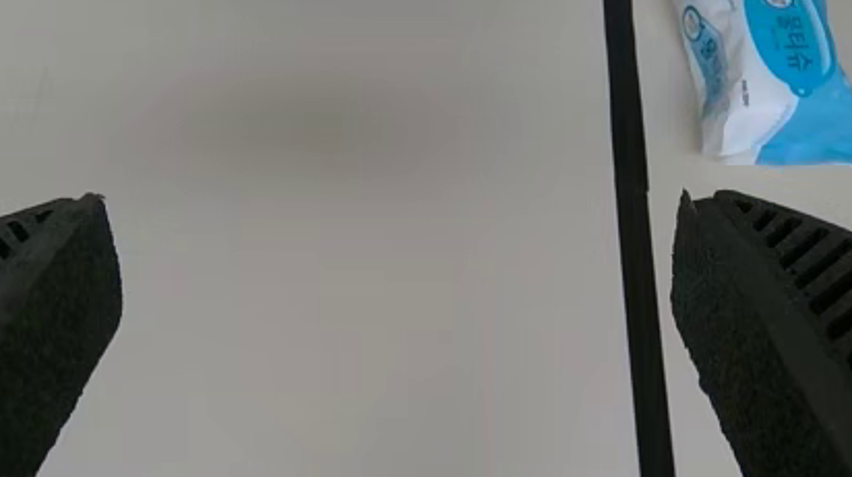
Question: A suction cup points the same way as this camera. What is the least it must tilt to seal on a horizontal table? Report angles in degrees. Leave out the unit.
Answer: 20

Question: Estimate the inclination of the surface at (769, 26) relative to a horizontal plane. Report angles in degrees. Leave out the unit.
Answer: 3

